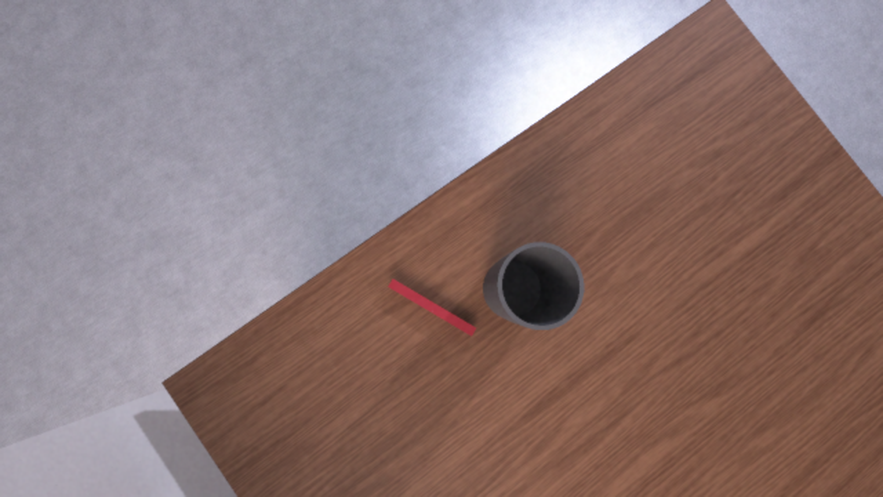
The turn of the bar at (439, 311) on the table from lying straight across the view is 30°.
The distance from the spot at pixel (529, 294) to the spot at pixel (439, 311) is 13cm.
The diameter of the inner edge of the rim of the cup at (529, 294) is 8cm.
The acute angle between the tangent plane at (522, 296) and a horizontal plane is 0°.
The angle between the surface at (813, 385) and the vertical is 90°.
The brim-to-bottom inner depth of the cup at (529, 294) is 13cm.
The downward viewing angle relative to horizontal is 83°.
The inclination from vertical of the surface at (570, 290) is 1°.
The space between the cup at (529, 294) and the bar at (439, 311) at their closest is 3cm.
